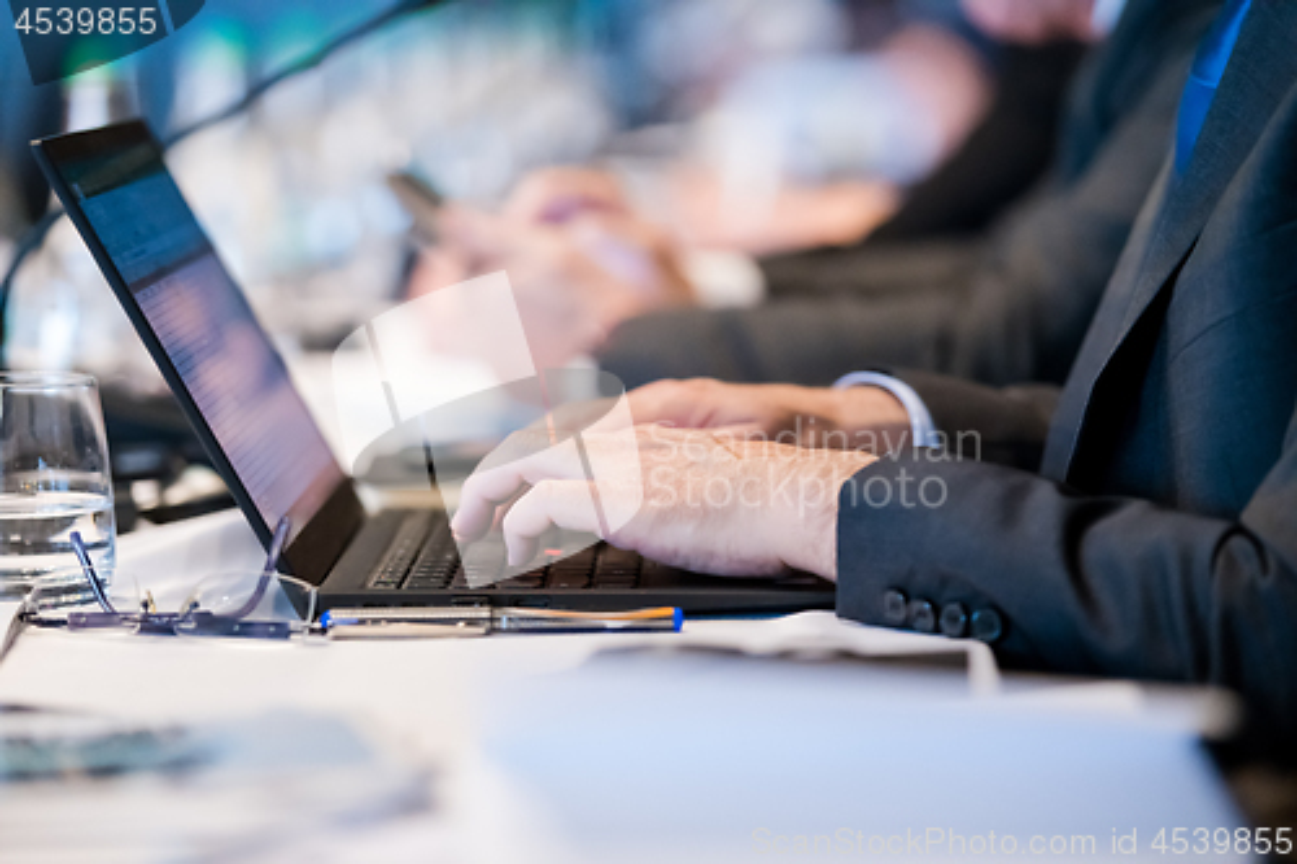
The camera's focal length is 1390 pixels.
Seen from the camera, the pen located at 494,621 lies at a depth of 19.4 in.
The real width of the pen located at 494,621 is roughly 0.3 in.
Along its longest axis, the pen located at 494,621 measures 5.0 in.
